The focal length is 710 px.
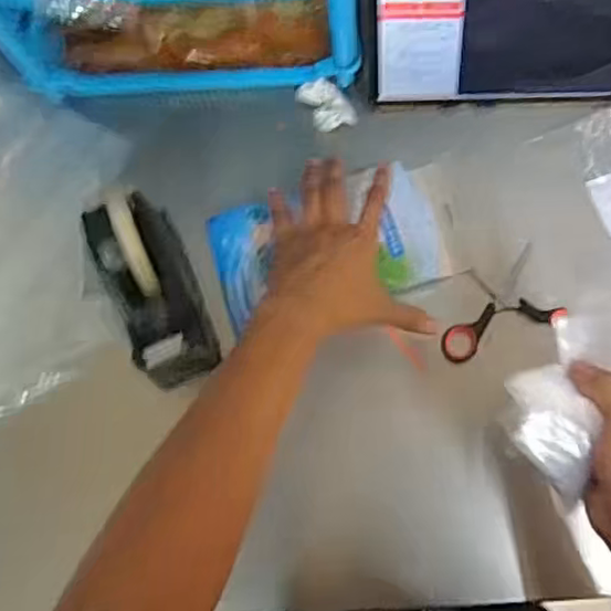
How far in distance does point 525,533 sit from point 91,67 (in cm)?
61.3

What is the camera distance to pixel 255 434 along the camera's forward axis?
45.0 centimetres

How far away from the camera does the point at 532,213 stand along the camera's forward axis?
666 mm

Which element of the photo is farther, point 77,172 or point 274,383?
point 77,172

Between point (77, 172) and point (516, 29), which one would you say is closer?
point (516, 29)

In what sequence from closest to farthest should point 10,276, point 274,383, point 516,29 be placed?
point 274,383 → point 516,29 → point 10,276

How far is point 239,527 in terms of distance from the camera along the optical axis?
0.427 metres

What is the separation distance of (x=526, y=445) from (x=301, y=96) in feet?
1.296

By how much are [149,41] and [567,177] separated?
423 mm

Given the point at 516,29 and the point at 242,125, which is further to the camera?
the point at 242,125

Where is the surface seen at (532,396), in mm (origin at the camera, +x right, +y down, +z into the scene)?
(147, 57, 447)

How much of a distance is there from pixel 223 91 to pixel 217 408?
1.205ft

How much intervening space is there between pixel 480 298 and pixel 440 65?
8.87 inches

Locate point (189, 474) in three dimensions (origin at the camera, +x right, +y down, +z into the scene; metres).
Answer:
(-0.062, 0.093, 0.426)

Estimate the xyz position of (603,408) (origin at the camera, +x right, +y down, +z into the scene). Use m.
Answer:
(0.186, 0.063, 0.426)

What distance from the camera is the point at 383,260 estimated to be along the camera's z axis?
2.028 ft

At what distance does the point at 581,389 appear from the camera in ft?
1.436

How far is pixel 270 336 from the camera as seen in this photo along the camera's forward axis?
1.574ft

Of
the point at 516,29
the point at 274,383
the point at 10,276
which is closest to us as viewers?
the point at 274,383

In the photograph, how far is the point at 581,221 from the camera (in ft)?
2.145

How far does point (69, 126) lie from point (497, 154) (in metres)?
0.411

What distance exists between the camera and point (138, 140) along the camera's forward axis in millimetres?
695

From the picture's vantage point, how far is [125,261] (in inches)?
22.42
